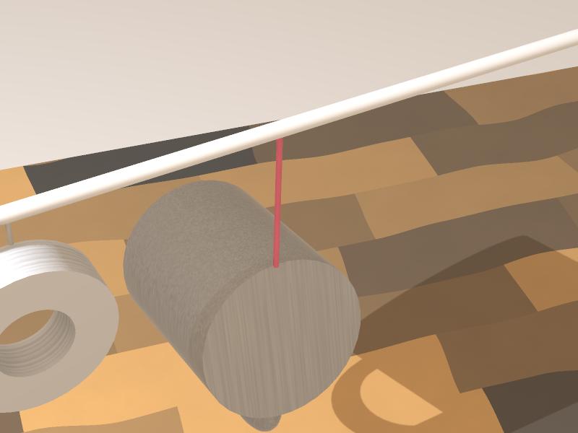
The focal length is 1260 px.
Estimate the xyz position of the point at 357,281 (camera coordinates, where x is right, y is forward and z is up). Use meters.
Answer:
(0.042, 0.771, -0.040)

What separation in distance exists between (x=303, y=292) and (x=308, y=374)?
0.043m

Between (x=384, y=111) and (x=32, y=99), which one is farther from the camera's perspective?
(x=32, y=99)

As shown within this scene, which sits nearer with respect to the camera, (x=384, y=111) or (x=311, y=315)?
(x=311, y=315)

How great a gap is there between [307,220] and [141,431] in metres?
0.199

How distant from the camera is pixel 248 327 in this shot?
1.765 ft

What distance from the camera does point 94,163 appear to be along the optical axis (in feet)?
2.792

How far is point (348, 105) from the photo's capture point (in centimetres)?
49.3

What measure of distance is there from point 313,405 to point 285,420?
19 mm

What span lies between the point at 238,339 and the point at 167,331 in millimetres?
44

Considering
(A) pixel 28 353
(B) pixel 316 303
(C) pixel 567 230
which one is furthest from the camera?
(C) pixel 567 230

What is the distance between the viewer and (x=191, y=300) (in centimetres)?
54.4

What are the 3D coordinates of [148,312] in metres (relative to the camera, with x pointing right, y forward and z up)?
(-0.066, 0.589, -0.045)

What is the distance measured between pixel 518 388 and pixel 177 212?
0.788 ft

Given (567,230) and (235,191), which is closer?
(235,191)

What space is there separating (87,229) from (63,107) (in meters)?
1.512

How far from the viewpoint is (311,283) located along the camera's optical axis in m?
0.545

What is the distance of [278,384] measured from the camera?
559 millimetres

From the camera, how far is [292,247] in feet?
1.800

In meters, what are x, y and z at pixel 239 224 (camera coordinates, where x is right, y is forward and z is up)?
(-0.022, 0.565, -0.003)

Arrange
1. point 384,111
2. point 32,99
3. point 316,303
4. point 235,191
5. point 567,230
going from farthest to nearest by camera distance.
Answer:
point 32,99
point 384,111
point 567,230
point 235,191
point 316,303

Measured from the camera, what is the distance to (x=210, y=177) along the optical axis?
0.843 meters

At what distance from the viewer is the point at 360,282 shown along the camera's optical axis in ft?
2.526
